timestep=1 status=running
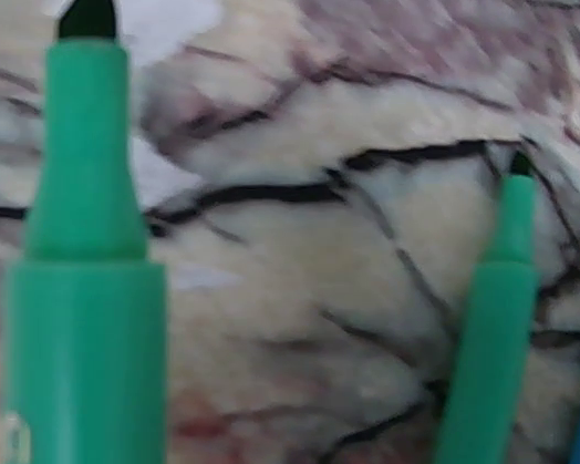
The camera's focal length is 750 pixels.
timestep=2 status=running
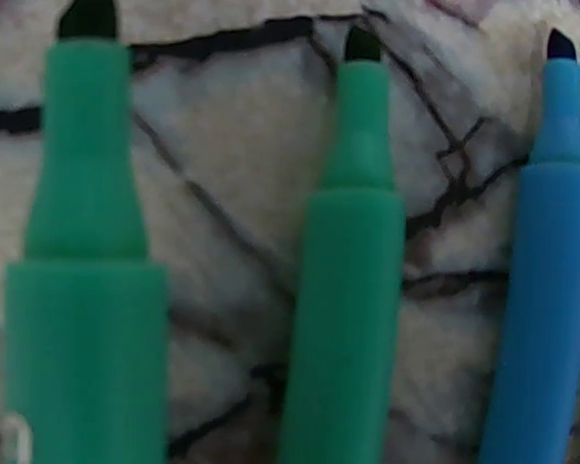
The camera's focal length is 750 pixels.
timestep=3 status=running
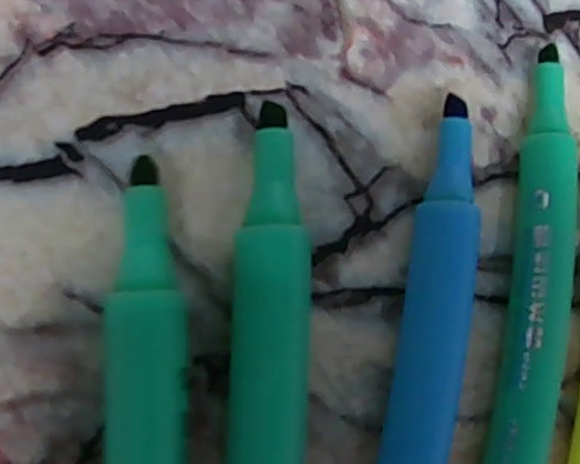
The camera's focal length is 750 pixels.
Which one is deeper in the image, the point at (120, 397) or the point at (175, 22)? the point at (175, 22)
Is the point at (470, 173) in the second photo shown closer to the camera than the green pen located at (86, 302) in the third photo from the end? nope
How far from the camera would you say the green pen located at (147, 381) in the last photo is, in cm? 12.6 cm
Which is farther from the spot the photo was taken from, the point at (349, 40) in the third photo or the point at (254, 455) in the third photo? the point at (349, 40) in the third photo
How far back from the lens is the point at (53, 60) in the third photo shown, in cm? 14.2 cm
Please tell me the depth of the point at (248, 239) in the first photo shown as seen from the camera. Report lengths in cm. 14.9 cm
